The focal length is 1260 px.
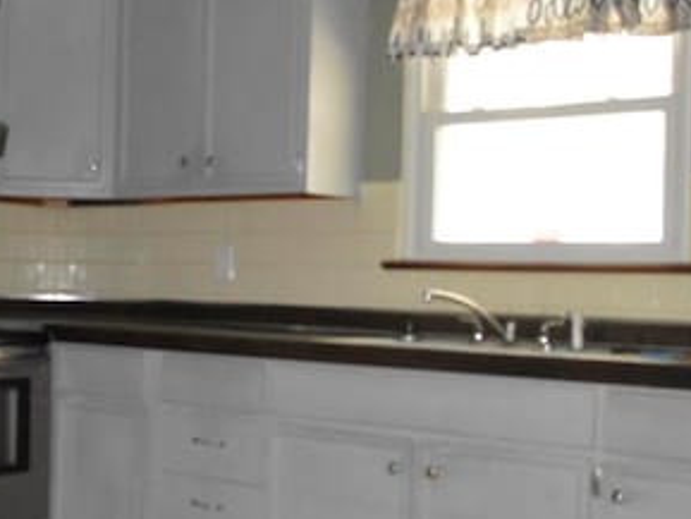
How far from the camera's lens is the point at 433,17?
13.1ft

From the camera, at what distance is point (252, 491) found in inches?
142

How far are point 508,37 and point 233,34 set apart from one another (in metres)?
0.98

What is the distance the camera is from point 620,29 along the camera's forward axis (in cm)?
363

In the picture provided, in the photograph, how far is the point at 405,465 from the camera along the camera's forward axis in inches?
130

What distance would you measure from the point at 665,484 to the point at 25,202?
2879mm

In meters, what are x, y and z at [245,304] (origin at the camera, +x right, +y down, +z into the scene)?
(-0.36, 0.16, 4.55)

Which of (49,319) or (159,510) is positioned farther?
(49,319)

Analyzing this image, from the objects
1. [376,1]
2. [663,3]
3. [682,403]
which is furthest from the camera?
[376,1]

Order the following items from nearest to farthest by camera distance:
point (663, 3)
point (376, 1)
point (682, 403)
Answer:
point (682, 403)
point (663, 3)
point (376, 1)

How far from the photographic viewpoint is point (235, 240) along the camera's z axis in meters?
4.62

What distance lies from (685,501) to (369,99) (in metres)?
1.91

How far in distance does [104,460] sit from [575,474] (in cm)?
162

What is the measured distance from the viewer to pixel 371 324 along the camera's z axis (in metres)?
4.20

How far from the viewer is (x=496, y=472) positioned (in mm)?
3159

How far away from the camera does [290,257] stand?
14.6 ft

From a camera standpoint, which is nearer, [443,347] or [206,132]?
[443,347]

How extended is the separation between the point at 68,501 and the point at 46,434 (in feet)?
0.75

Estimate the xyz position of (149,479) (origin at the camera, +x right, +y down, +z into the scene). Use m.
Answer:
(-0.61, 0.68, 3.85)

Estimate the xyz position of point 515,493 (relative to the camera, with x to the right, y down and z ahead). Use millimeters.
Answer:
(414, 575, 3127)

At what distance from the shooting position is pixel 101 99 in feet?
15.1

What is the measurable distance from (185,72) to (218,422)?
136 centimetres
